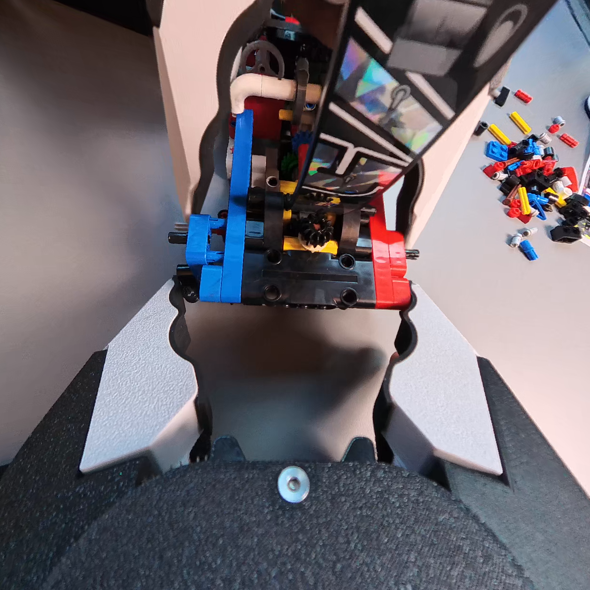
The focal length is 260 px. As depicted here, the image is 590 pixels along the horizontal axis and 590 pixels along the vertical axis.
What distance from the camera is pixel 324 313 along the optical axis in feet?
0.513

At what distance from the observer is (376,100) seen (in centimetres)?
6.6

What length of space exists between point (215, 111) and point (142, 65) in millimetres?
169

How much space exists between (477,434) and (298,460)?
94mm

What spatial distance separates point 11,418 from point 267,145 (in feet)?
0.590

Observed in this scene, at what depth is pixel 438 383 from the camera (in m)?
0.074

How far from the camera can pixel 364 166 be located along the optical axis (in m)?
0.089

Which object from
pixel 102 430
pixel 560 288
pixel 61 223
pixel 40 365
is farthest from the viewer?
pixel 560 288

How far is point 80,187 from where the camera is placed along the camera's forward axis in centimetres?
15.9

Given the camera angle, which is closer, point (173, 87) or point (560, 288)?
point (173, 87)

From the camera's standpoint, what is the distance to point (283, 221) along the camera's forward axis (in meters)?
0.118

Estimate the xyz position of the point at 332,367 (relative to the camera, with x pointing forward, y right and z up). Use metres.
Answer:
(0.147, 0.022, -0.041)

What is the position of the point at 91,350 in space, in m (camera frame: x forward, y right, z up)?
(0.132, -0.102, -0.028)

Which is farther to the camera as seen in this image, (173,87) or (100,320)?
(100,320)

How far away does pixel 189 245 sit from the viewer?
109 millimetres

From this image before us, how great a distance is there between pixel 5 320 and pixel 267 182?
14.6cm

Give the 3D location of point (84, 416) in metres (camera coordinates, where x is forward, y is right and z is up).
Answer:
(0.065, -0.052, -0.030)

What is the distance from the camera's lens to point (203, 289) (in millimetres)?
106

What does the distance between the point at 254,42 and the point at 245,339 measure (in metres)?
0.147

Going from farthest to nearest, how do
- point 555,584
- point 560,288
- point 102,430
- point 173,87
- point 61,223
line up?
point 560,288 > point 61,223 > point 173,87 > point 102,430 > point 555,584

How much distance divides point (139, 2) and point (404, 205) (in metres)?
0.248

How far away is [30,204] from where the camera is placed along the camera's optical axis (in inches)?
5.94
